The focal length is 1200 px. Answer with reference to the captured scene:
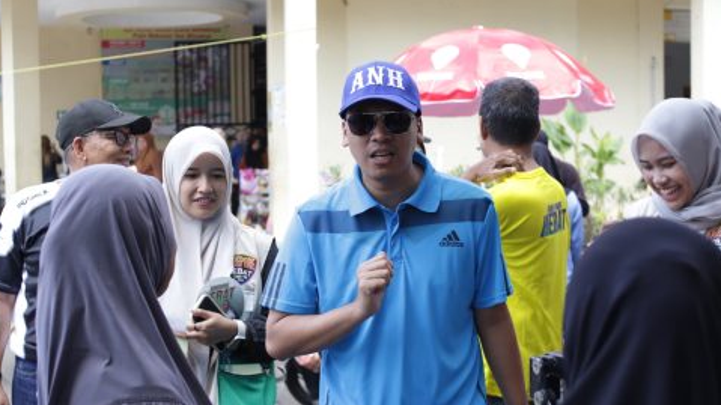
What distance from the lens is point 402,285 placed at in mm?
3428

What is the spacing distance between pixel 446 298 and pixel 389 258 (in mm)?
201

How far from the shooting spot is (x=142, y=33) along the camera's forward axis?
65.7 feet

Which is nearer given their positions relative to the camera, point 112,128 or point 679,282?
point 679,282

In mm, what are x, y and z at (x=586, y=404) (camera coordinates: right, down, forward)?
(355, 317, 1882)

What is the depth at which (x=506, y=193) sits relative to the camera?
4.31 metres

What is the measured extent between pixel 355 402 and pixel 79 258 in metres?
0.90

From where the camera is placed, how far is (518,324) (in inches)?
170

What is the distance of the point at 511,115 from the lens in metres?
4.62

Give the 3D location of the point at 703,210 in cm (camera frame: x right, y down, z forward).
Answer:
(101, 2, 353)

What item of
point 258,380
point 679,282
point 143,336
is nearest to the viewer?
point 679,282

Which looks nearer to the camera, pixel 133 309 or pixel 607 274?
pixel 607 274

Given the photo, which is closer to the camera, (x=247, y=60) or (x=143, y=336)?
(x=143, y=336)

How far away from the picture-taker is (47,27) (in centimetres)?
1999

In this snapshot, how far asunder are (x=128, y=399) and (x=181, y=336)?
1141 mm

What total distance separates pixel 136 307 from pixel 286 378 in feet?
16.4

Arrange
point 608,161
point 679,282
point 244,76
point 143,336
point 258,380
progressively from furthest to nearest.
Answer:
point 244,76
point 608,161
point 258,380
point 143,336
point 679,282

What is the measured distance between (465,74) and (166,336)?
6624mm

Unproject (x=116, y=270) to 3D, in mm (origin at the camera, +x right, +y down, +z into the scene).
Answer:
(-625, 174, 3083)

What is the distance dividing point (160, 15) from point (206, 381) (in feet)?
46.5

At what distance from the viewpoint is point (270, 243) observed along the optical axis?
15.0ft

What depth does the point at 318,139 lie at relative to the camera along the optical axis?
13794mm

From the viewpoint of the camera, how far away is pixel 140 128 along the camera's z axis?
5.04m
